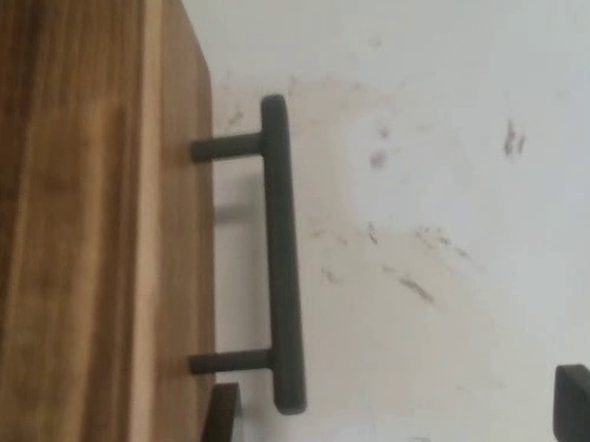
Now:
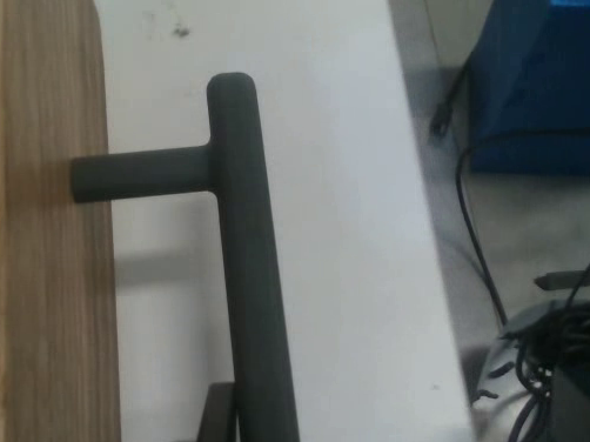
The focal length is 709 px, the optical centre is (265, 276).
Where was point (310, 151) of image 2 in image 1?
out of view
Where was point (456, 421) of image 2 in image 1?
out of view
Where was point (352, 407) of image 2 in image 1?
out of view
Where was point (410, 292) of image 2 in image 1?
out of view
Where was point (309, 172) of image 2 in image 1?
out of view
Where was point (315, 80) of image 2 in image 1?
out of view
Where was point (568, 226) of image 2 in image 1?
out of view
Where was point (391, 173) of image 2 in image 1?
out of view
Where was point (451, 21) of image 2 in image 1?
out of view
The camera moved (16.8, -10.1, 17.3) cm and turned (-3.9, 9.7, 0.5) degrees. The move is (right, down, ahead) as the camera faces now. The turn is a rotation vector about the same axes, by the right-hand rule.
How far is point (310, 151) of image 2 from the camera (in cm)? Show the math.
Match in image 1: out of view, so can't triangulate
Estimated depth ≈ 28.5 cm
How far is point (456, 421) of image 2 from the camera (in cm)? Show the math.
Match in image 1: out of view, so can't triangulate
Estimated depth ≈ 24.9 cm
